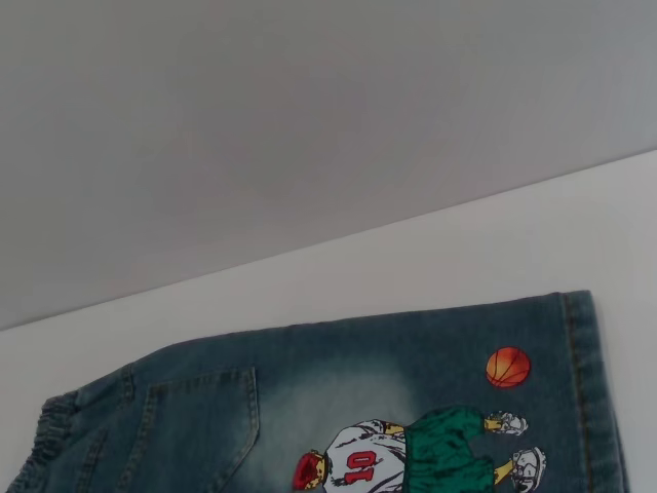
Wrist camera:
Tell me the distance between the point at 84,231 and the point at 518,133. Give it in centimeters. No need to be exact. roughly 43 cm
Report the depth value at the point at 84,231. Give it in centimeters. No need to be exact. roughly 64 cm
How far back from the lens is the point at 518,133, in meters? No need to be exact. roughly 0.45 m
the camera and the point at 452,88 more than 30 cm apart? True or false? true
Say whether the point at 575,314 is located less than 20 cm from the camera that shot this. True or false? false
